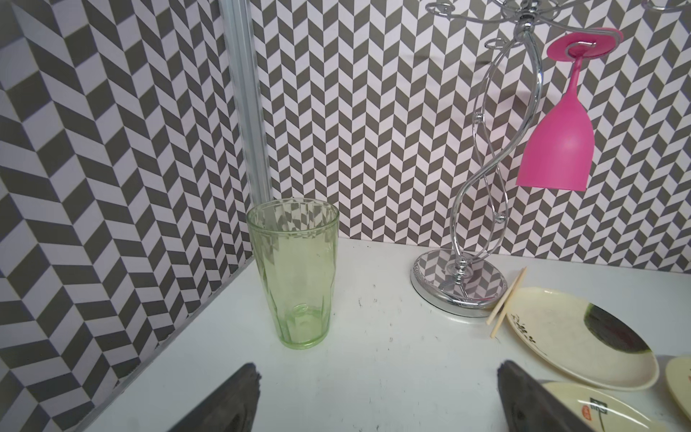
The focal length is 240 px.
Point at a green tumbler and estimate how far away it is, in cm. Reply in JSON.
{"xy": [291, 236], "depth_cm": 21.2}
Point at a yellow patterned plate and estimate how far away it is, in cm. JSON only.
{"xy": [574, 335], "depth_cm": 31.6}
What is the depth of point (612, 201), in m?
0.44
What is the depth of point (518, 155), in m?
0.43
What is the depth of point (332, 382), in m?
0.25
